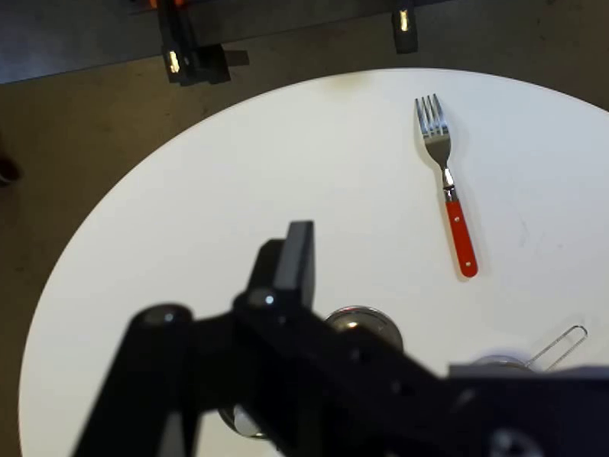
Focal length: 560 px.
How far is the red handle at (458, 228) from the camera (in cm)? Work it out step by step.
Physical span ~ 8.4 cm
Endpoints: (451, 201), (471, 277)
Span in pixels = sqrt((471 - 451)**2 + (277 - 201)**2) = 79 px
Depth = focal length * physical span / span in pixels = 560 * 8.4 / 79 = 59.5 cm
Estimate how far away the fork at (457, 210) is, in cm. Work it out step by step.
Physical span ~ 19.0 cm
Endpoints: (425, 96), (475, 273)
Span in pixels = sqrt((475 - 425)**2 + (273 - 96)**2) = 184 px
Depth = focal length * physical span / span in pixels = 560 * 19.0 / 184 = 57.8 cm
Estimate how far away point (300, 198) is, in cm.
59.0
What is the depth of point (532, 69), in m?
1.287
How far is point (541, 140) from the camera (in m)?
0.565
